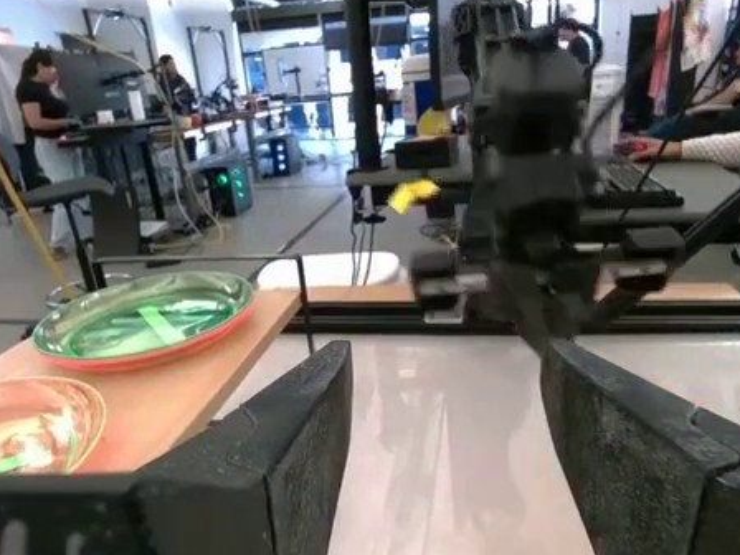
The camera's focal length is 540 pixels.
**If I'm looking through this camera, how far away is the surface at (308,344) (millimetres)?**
721

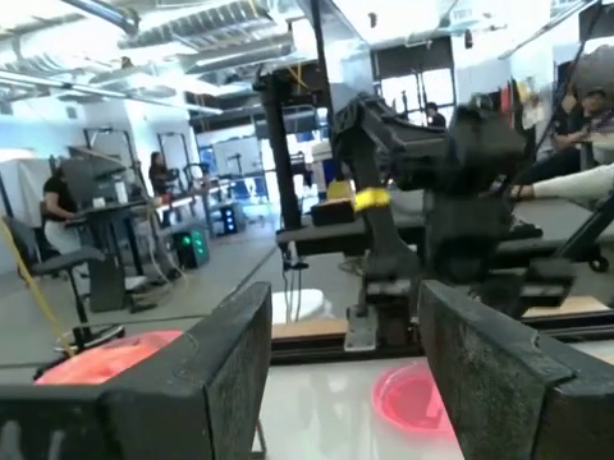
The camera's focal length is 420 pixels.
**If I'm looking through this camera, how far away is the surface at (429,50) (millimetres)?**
4938

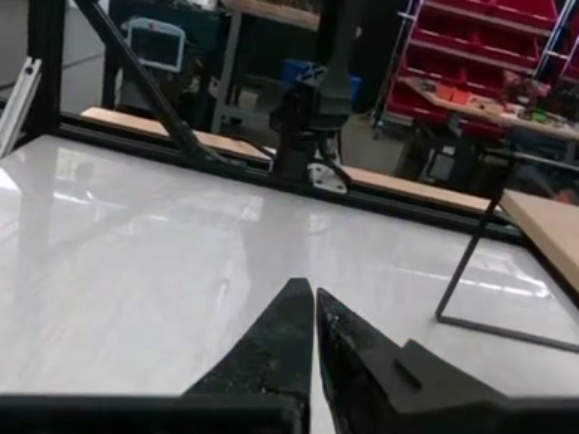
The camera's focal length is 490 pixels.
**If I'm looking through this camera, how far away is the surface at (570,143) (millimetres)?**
3251

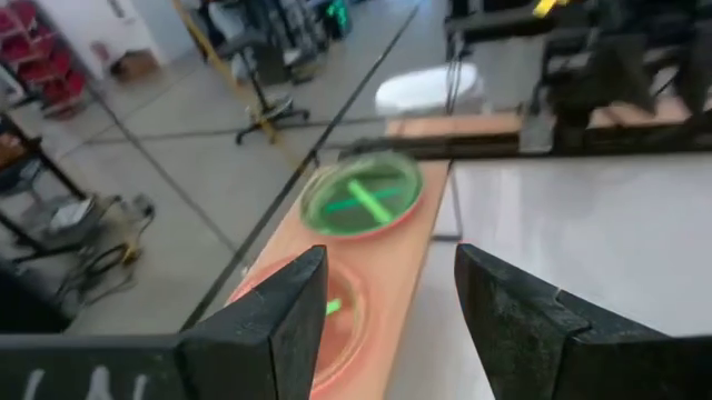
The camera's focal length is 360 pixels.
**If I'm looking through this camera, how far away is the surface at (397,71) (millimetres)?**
3295

